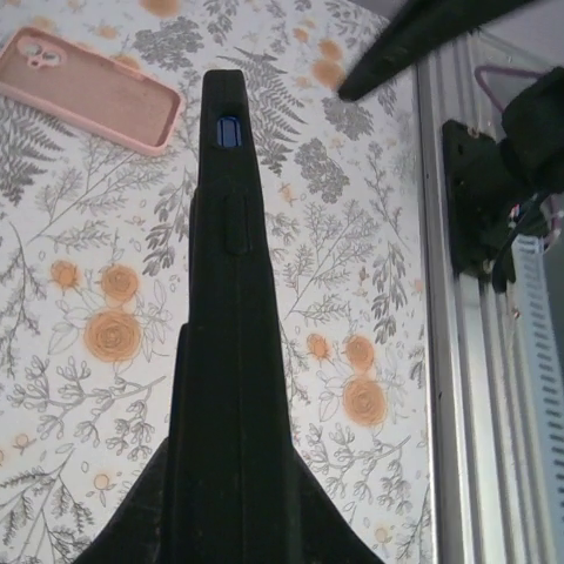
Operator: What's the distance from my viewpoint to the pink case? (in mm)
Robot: From where the picture was taken, the pink case is about 432 mm away.
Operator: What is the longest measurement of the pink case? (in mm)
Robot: At its longest, the pink case measures roughly 156 mm.
